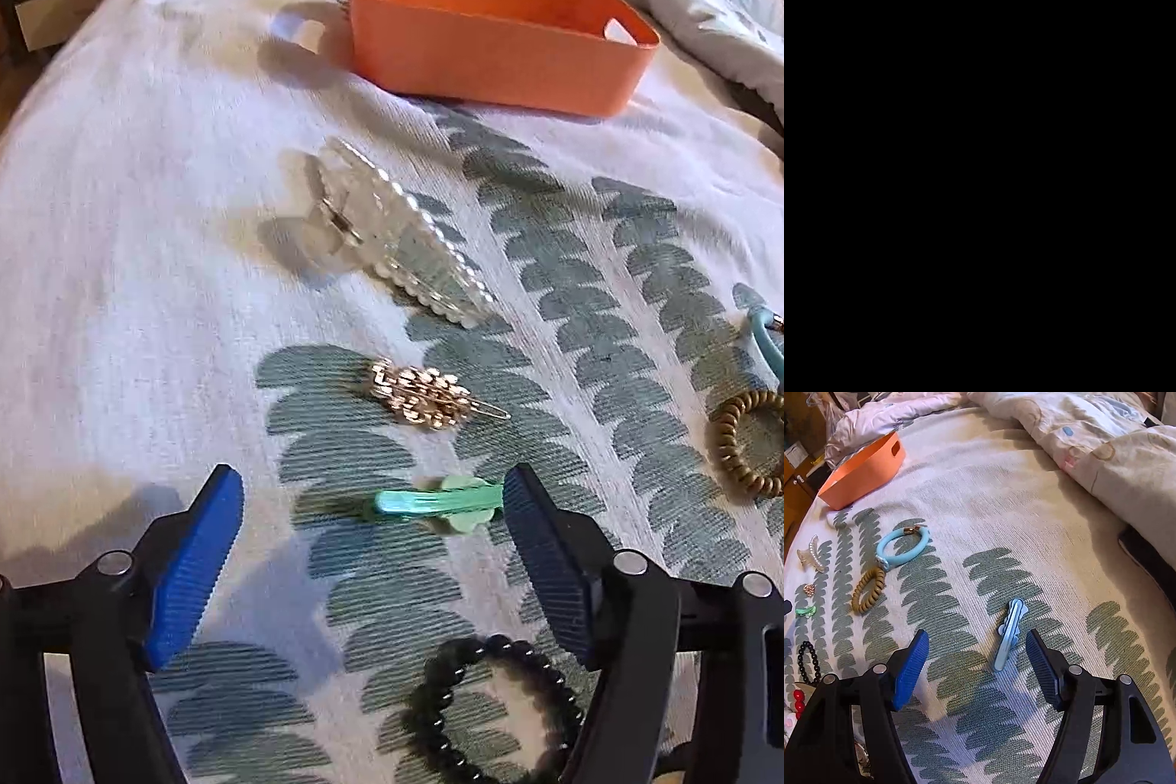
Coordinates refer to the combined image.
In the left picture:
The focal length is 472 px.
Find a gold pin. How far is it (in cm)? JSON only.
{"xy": [424, 395], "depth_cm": 16.8}
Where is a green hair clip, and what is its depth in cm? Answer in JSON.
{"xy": [430, 502], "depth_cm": 14.6}
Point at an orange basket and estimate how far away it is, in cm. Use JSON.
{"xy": [492, 52], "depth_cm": 21.8}
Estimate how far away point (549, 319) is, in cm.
19.6
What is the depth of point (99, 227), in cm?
18.1
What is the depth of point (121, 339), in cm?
15.7
